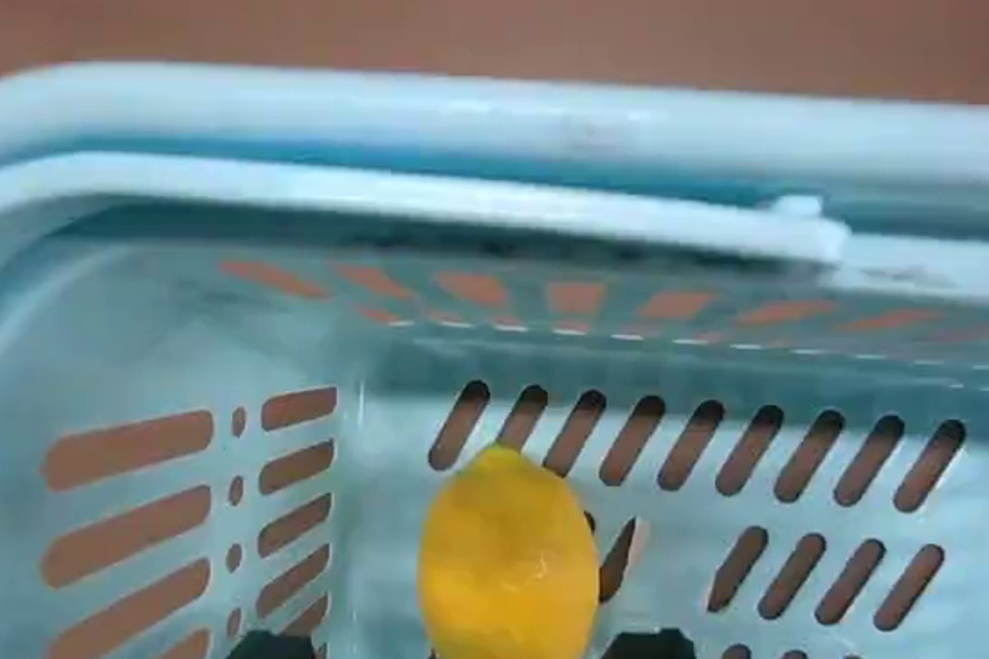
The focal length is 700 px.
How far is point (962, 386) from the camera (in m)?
0.250
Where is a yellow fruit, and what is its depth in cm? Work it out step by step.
Pixel: (508, 557)
Endpoints: (418, 577), (597, 577)
Apparent span = 597 - 418 = 179 px
Physical span: about 5.8 cm
Distance = focal length * physical span / apparent span = 700 * 5.8 / 179 = 22.7 cm
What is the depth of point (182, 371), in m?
0.154
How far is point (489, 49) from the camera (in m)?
0.247
